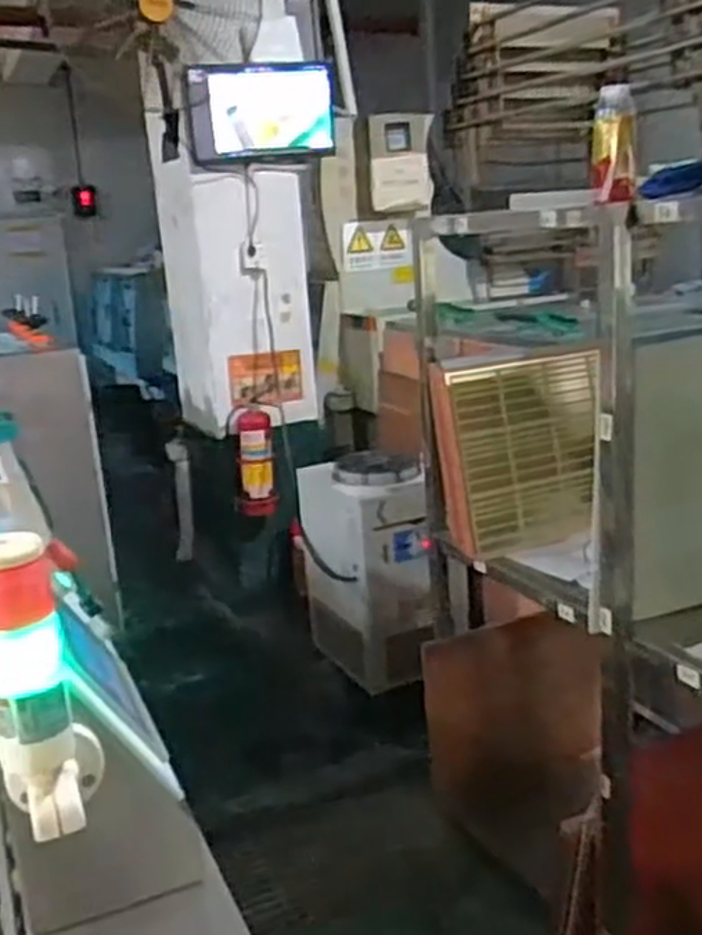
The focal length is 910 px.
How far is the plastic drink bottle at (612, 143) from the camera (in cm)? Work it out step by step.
Opposite edges: (612, 83), (613, 202)
True span ≈ 19.4 cm
Span in pixels = √((613 - 612)² + (202 - 83)²) = 119 px
Distance from the camera = focal length × true span / span in pixels = 910 × 19.4 / 119 = 148.4 cm
